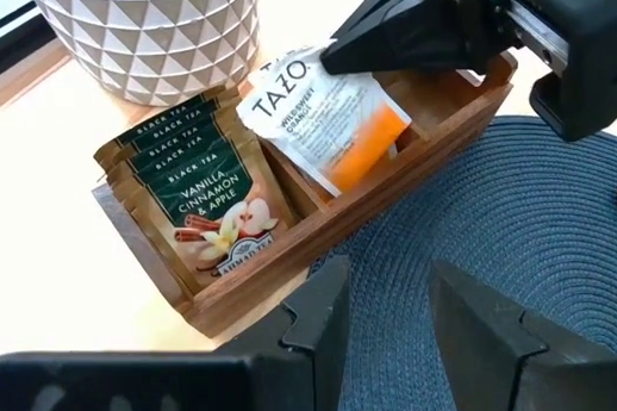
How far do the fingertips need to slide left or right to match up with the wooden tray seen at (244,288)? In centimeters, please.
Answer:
7.0 cm to the left, roughly.
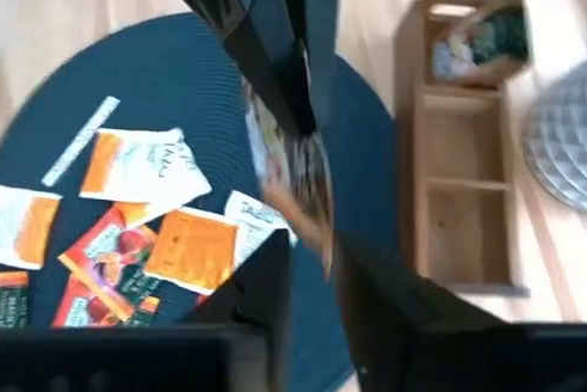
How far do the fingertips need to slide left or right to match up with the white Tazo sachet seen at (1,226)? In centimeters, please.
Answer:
24.7 cm to the left, roughly.
